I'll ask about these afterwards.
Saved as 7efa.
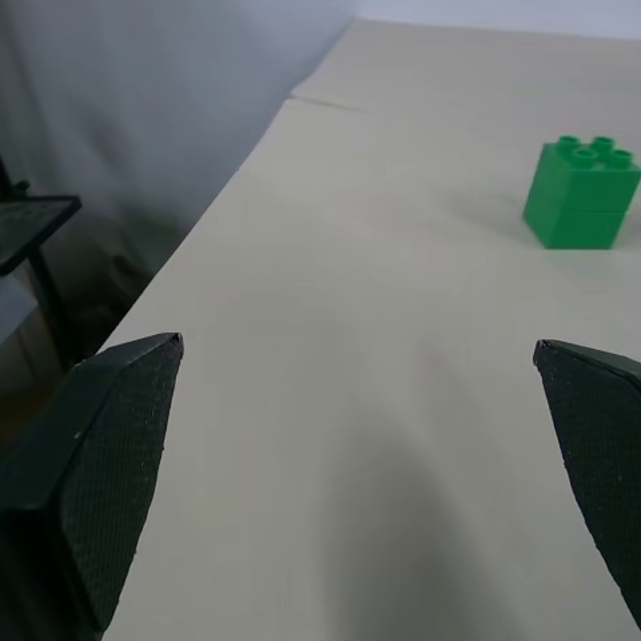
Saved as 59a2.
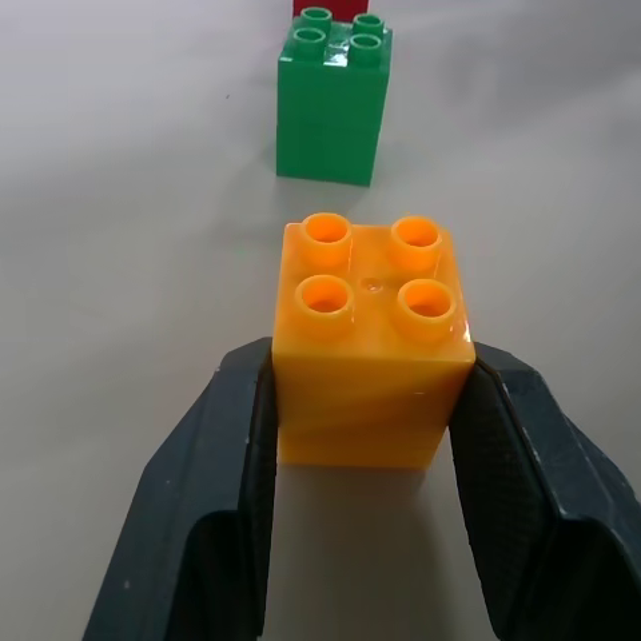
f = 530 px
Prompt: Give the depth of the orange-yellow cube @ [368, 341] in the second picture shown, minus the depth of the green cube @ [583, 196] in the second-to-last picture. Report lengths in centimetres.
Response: -14.7 cm

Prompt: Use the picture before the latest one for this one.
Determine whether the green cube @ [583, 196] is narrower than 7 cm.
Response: yes

